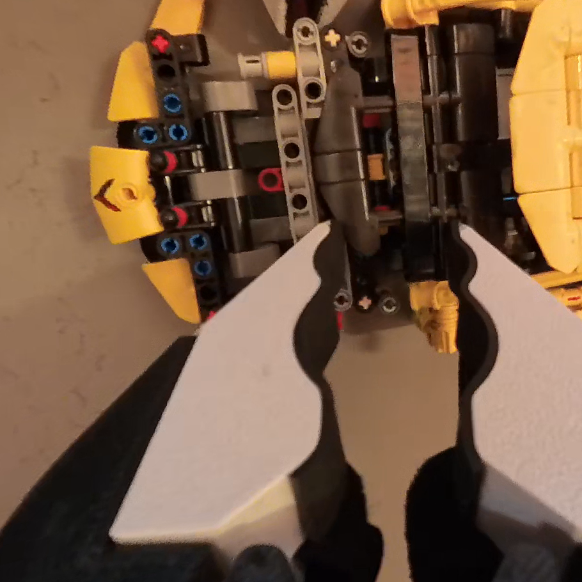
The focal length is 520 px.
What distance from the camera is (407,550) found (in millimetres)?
223

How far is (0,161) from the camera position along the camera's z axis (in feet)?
0.60

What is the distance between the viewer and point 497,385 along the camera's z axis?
78mm

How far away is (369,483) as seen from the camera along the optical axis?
21.5 cm

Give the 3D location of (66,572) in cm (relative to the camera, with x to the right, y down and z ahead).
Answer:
(-2.4, 3.2, 6.7)

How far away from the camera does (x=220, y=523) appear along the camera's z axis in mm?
68

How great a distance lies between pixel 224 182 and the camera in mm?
158

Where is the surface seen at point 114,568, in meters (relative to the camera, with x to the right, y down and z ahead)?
(-0.019, 0.032, 0.066)

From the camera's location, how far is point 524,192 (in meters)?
0.12

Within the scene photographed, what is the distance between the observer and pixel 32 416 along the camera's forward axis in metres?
0.20

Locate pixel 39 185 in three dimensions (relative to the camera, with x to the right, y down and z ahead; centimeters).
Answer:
(-7.5, -3.4, 18.6)

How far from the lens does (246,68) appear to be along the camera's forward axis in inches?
6.12
